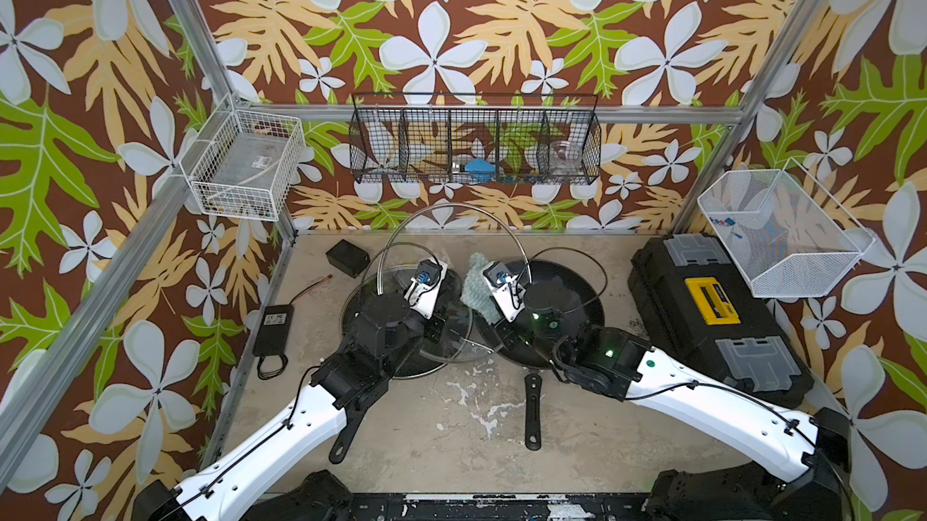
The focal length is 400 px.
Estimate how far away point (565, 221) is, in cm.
125.3
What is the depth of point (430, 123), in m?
0.96
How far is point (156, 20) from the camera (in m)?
0.73
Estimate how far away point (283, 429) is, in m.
0.47
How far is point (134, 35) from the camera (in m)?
0.68
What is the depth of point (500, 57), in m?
0.86
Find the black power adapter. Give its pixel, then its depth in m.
(274, 331), 1.001 m
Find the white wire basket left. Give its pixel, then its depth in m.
(244, 164), 0.871 m
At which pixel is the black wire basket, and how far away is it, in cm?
(501, 140), 99.6 cm
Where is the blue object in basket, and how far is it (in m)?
(481, 169), 0.952 m
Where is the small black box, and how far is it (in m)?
(356, 259), 1.116 m
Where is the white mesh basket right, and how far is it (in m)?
(788, 237), 0.832 m
